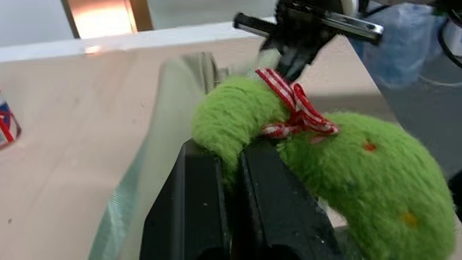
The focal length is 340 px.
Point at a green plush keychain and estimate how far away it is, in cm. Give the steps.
Pixel: (354, 160)
Endpoints: (217, 86), (449, 255)
Span in pixels = √((449 − 217)² + (255 − 86)²) = 287 px
True span ≈ 6.2 cm
Depth = focal length × true span / span in pixels = 340 × 6.2 / 287 = 7.3 cm
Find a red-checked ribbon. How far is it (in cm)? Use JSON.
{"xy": [304, 118], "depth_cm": 8.6}
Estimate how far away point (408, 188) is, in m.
0.070
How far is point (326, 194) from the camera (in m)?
0.083
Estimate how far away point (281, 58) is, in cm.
23.6
